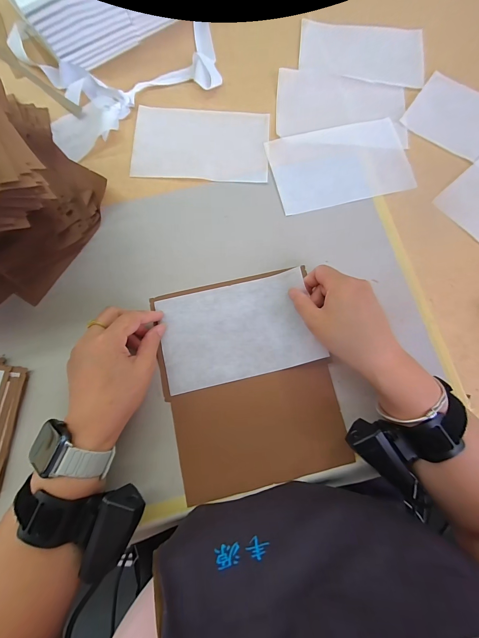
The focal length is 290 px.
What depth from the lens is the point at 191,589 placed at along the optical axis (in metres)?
0.18

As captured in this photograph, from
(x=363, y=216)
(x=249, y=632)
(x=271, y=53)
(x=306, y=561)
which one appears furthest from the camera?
(x=271, y=53)

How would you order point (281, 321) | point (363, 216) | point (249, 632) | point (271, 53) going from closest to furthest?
point (249, 632), point (281, 321), point (363, 216), point (271, 53)

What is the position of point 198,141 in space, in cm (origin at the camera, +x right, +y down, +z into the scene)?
(-5.6, -24.2, 39.1)

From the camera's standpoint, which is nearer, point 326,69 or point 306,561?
point 306,561

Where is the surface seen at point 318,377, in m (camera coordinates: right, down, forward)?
(0.090, 0.066, 0.325)

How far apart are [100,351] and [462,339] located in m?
0.39

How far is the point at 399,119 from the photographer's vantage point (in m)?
0.40

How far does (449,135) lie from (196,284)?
39.5 centimetres

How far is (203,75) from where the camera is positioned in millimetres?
386

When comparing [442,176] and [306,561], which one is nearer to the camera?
[306,561]

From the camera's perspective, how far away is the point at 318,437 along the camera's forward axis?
0.31 meters

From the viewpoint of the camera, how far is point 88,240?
0.36m

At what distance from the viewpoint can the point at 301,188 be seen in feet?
1.23

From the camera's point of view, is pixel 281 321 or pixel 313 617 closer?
pixel 313 617

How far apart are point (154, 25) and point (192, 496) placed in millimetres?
603

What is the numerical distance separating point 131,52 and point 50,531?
22.94 inches

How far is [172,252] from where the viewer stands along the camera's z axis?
1.175ft

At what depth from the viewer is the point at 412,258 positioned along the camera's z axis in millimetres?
352

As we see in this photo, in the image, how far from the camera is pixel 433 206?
36.4 cm

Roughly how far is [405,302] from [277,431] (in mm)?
213

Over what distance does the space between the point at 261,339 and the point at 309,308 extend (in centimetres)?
6.7

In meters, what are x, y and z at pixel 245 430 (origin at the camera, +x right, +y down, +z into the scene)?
(0.006, 0.122, 0.313)
